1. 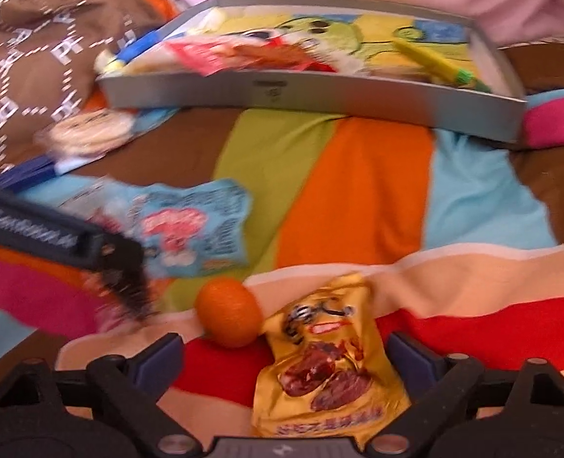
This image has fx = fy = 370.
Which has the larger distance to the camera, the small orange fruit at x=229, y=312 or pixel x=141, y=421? The small orange fruit at x=229, y=312.
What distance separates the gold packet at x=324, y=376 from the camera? 13.9 cm.
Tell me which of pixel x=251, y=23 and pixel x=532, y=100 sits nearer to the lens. Pixel x=532, y=100.
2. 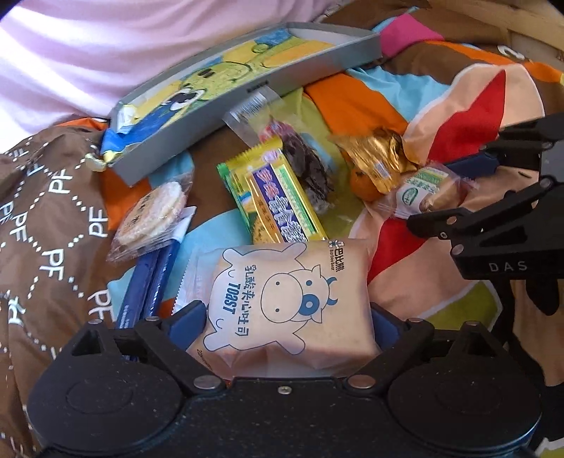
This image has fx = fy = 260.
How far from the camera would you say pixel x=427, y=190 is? 17.0 cm.
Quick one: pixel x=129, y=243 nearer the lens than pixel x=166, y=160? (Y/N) Y.
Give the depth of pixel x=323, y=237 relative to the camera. 18.7 cm.
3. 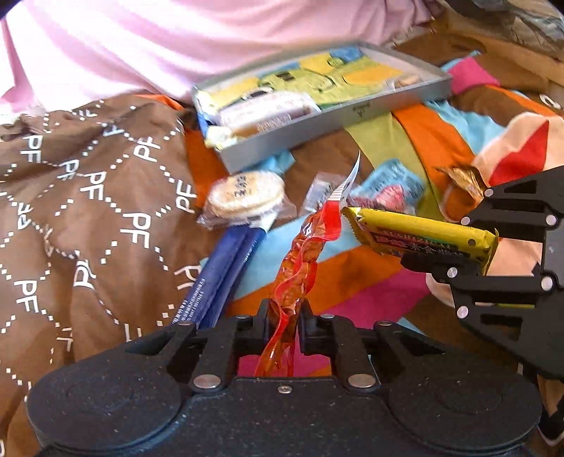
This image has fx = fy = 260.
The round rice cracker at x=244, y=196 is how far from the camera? 23.1 cm.
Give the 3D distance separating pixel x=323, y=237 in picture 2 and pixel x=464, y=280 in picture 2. 10.2 cm.
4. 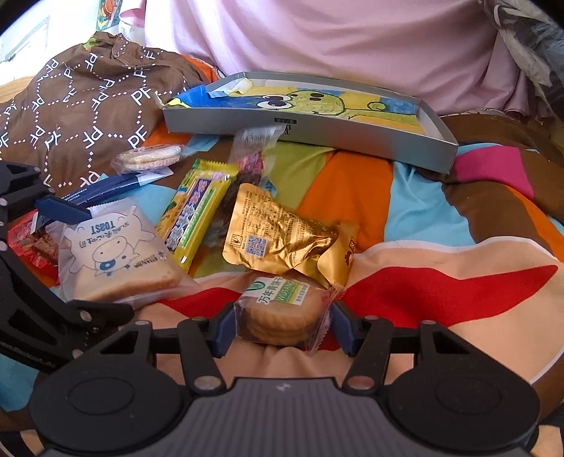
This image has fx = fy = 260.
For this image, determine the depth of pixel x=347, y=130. 23.5 cm.
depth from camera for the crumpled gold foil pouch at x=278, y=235 17.7 cm.
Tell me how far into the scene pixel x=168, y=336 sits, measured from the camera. 8.2 cm.
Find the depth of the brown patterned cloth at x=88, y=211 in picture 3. 18.9 cm.
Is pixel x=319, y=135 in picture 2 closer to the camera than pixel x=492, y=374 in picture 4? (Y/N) N.
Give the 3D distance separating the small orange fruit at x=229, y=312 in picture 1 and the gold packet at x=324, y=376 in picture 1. 5.3 cm.
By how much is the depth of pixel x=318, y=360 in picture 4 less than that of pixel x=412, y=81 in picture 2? 11.2 cm.
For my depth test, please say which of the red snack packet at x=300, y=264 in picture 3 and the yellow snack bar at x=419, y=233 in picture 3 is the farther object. The yellow snack bar.
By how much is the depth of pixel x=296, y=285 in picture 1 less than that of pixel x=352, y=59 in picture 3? 21.5 cm.
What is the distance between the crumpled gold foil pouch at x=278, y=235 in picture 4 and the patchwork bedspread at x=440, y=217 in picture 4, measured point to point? 14.1 cm.
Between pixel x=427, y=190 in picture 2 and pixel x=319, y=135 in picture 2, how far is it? 11.7 cm.
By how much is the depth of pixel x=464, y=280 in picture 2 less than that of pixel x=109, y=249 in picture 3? 4.8 cm.
